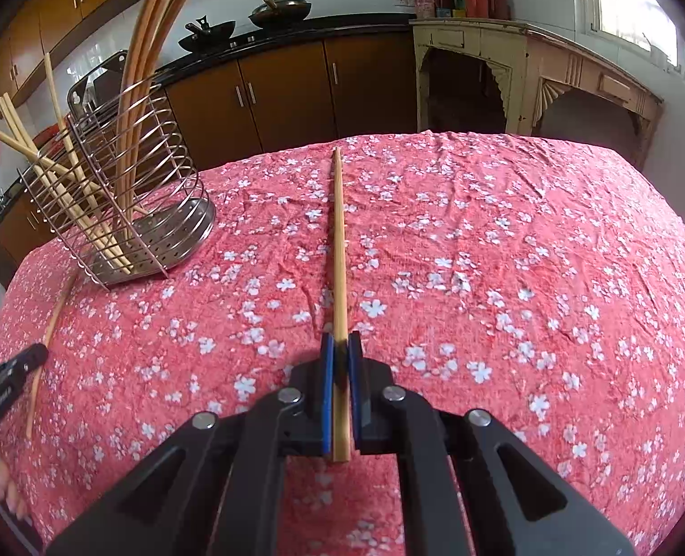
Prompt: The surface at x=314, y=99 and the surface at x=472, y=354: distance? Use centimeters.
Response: 123.8

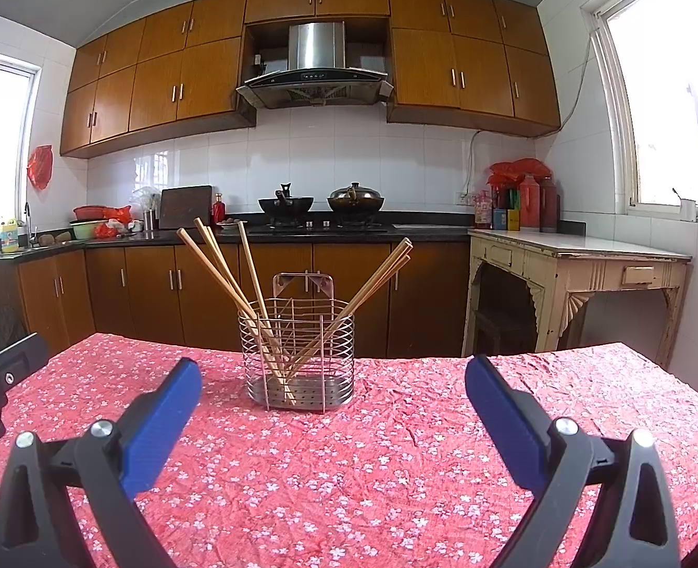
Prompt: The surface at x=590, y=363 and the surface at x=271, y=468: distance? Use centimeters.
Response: 56.0

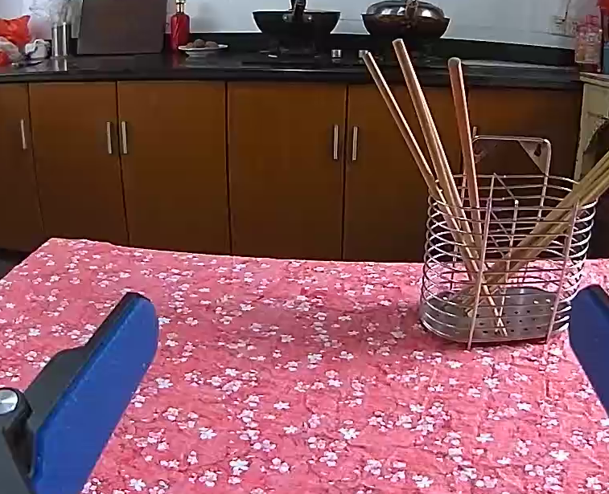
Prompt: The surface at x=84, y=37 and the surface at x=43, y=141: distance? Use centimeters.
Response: 58.5

